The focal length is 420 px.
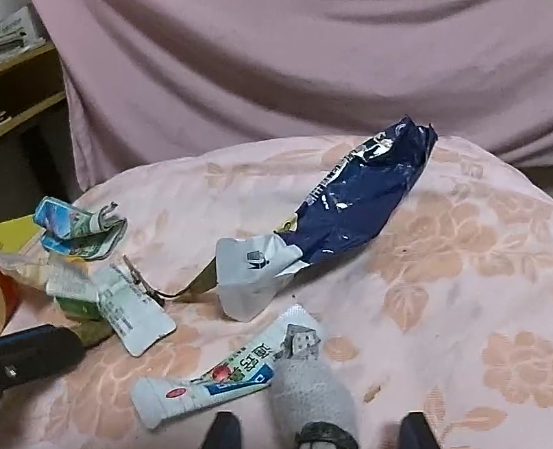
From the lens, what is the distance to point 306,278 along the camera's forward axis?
185 mm

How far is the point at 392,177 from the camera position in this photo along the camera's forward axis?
0.678 ft

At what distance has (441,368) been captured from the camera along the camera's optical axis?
12.7 centimetres

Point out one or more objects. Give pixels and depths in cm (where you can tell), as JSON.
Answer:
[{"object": "toothpaste tube", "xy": [216, 386], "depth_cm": 13.4}, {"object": "blue snack bag", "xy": [357, 199], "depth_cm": 20.1}, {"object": "dark band", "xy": [316, 432]}]

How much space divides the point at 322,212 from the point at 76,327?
0.421 feet

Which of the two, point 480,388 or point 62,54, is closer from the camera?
point 480,388

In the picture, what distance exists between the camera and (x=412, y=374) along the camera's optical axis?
12.9cm

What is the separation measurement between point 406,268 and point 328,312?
0.130 ft

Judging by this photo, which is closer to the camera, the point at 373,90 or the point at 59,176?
the point at 373,90

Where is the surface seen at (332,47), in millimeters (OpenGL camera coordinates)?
(104, 366, -806)

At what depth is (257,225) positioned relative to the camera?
22.6 centimetres

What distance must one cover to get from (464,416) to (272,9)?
2.838 ft

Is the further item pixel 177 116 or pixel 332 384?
pixel 177 116

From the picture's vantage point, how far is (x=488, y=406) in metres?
0.110

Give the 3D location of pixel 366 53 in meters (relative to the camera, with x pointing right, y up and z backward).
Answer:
(0.172, 0.355, -0.795)

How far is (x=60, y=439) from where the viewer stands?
0.436ft

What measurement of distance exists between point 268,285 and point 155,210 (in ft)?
0.400

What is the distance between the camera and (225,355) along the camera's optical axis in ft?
0.510
